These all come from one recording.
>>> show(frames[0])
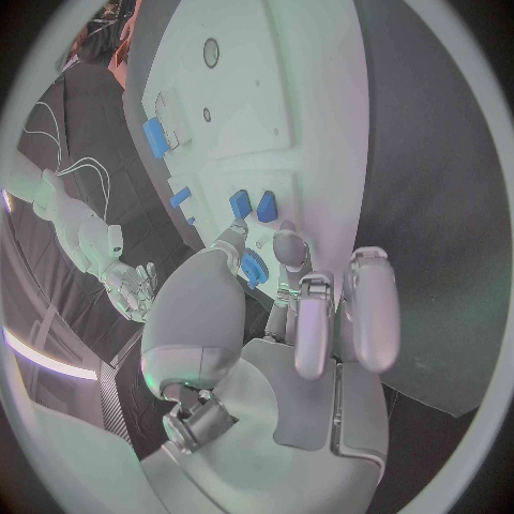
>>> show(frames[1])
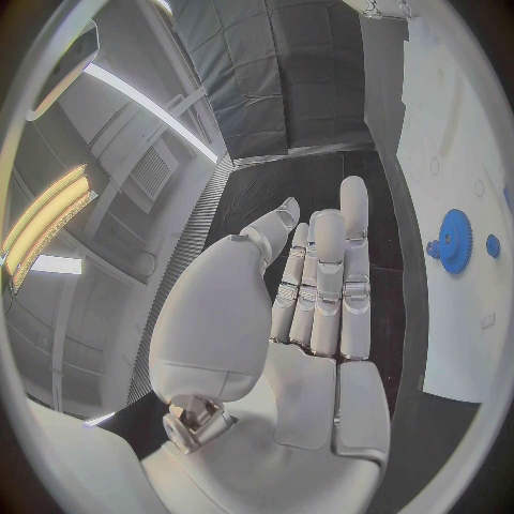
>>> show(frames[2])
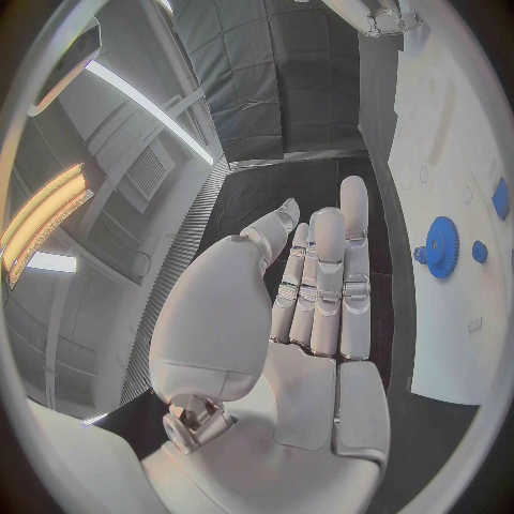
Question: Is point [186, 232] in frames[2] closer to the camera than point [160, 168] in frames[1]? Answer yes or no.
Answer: Yes

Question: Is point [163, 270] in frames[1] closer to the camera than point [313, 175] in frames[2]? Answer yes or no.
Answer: No

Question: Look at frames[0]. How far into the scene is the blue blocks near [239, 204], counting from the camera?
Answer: 14.8 cm

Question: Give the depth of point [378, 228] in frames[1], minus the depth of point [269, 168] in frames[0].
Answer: 52.6 cm

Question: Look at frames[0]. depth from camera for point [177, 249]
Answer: 120.6 cm

